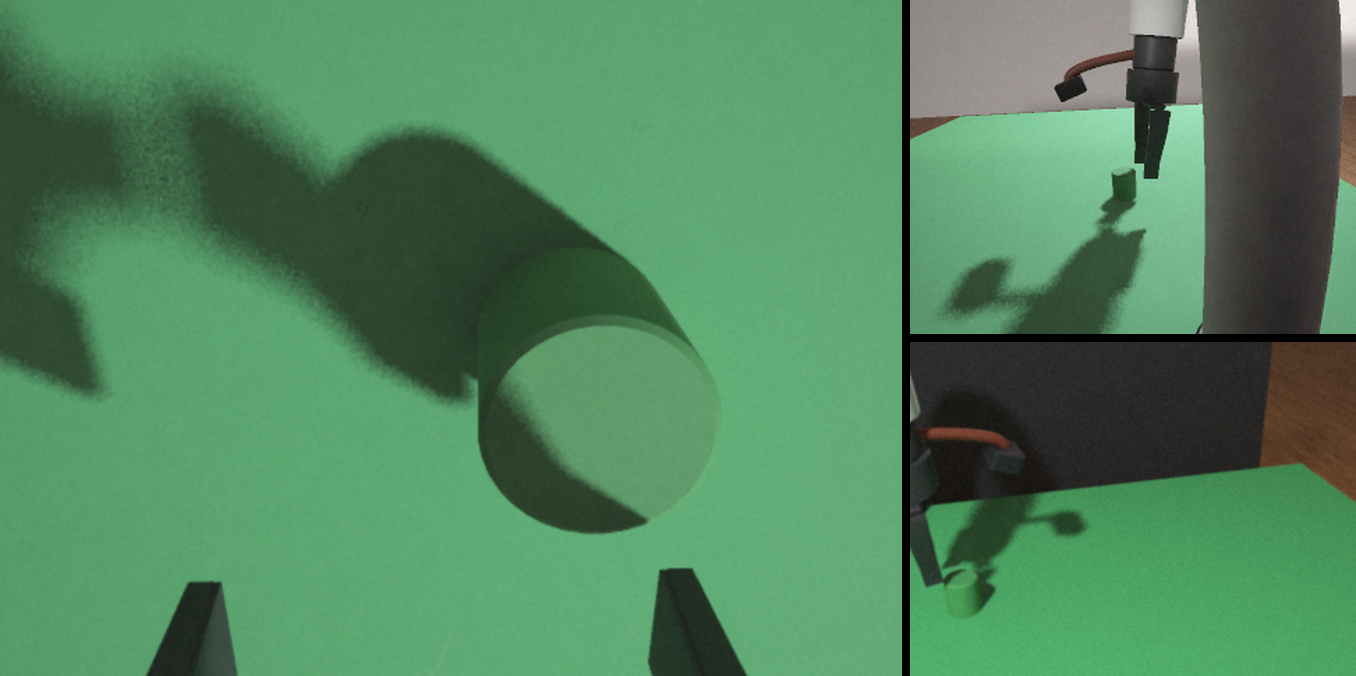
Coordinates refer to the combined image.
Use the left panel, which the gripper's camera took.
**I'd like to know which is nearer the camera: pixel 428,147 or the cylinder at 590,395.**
The cylinder at 590,395, I think.

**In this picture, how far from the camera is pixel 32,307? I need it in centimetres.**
Roughly 19.2 centimetres.

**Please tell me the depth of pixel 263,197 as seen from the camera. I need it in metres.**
Its depth is about 0.182 metres.

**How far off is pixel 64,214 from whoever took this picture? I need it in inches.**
Estimated at 7.3 inches.

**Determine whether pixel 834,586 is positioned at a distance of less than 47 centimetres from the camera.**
yes

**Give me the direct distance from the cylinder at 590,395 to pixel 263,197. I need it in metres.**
Around 0.084 metres, point to point.

